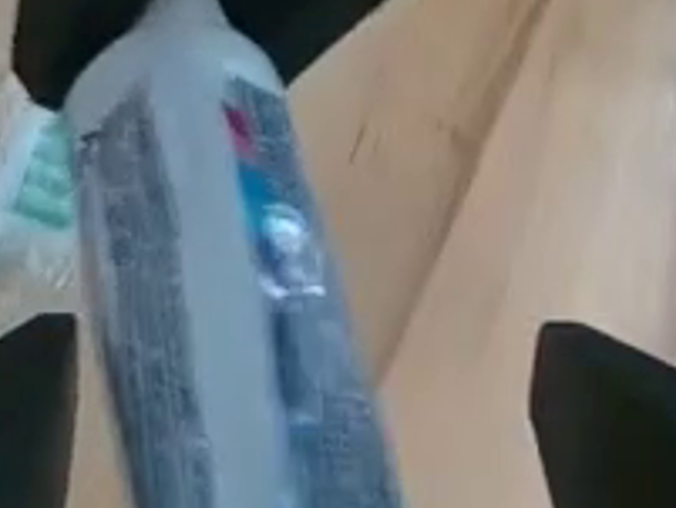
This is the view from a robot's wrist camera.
Prompt: how much further is the spot at (573, 45) than the spot at (99, 496) from the cam
(Unit: mm)
Response: 158 mm

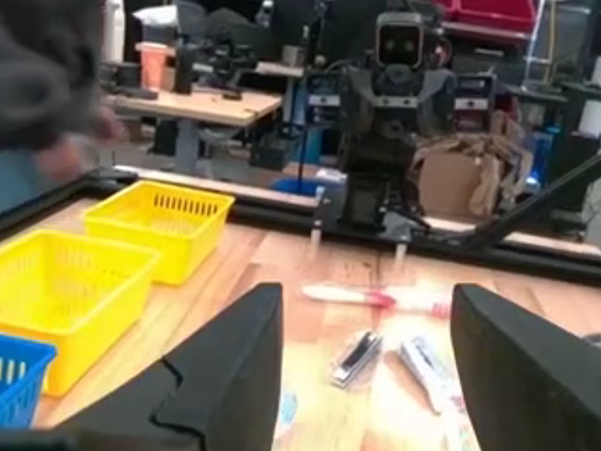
Prompt: how much further is the spot at (210, 72) than the spot at (210, 414) from the cam
(Unit: mm)
Response: 2372 mm

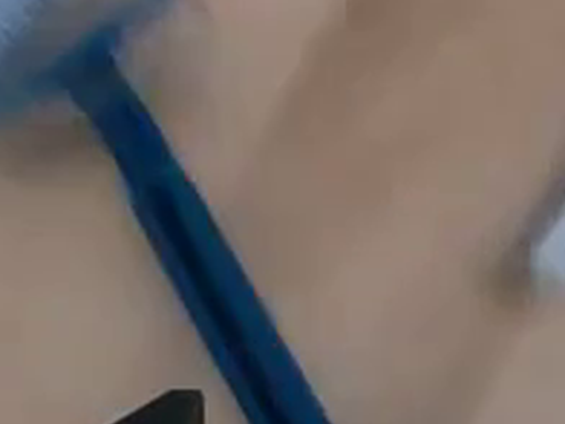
Prompt: how much further is the spot at (211, 10) than the spot at (508, 393) from the cam
(Unit: mm)
Response: 32 mm

